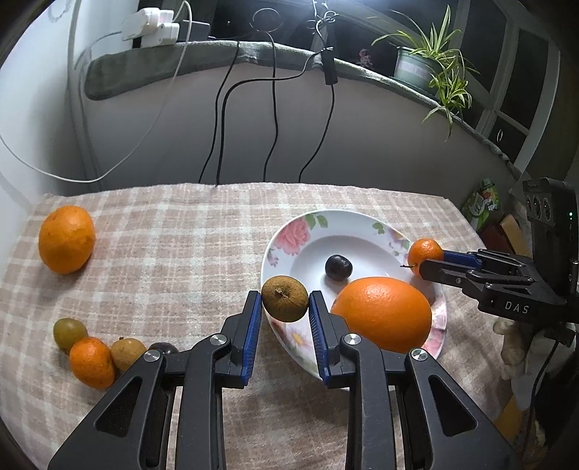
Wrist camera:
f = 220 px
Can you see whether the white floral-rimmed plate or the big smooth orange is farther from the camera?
the white floral-rimmed plate

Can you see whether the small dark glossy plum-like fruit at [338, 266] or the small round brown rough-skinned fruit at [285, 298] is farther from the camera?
the small dark glossy plum-like fruit

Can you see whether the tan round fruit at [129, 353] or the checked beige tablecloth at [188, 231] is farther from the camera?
the checked beige tablecloth

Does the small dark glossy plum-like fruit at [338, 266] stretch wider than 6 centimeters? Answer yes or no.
no

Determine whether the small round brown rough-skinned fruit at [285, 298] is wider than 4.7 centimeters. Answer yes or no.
no

